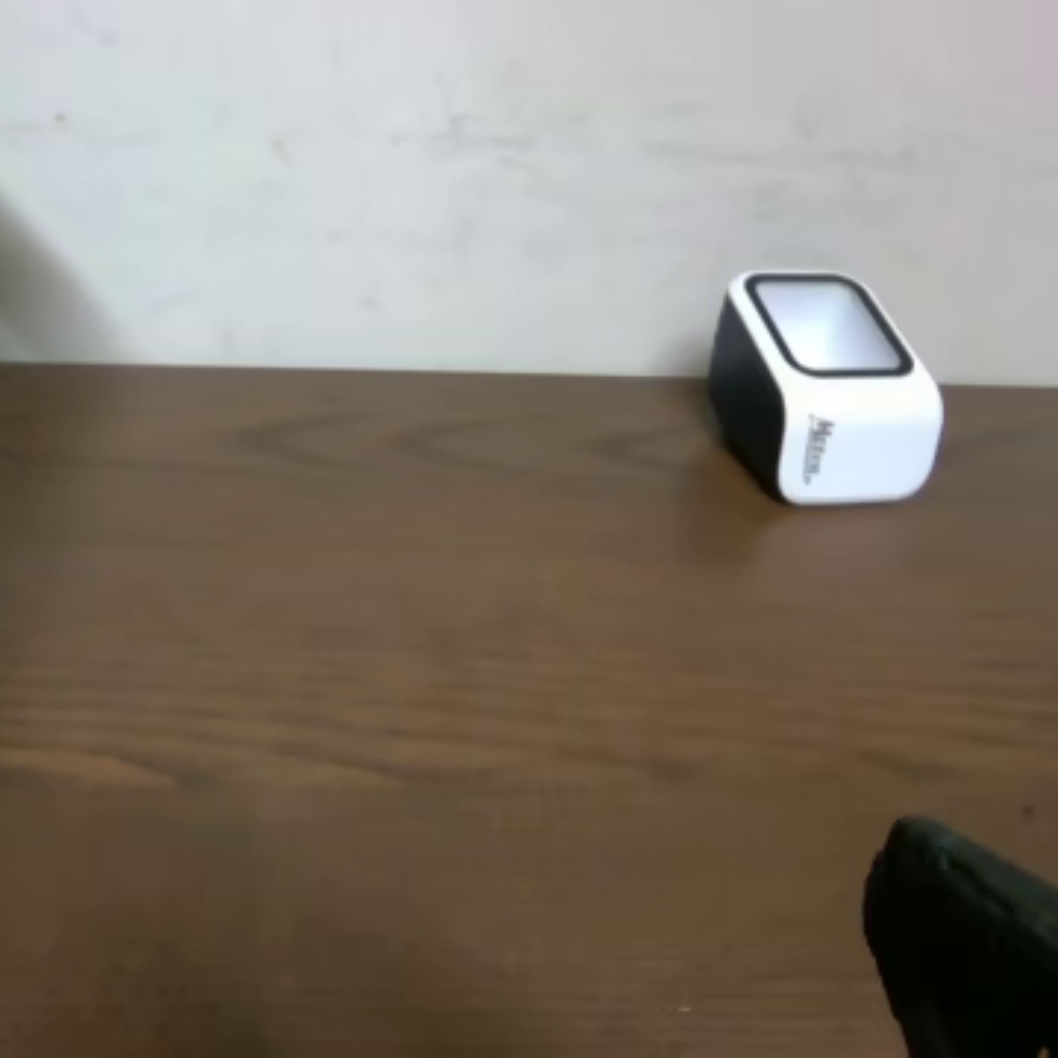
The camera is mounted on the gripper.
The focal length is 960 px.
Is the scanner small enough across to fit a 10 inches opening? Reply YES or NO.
YES
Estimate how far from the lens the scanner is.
18.4 inches
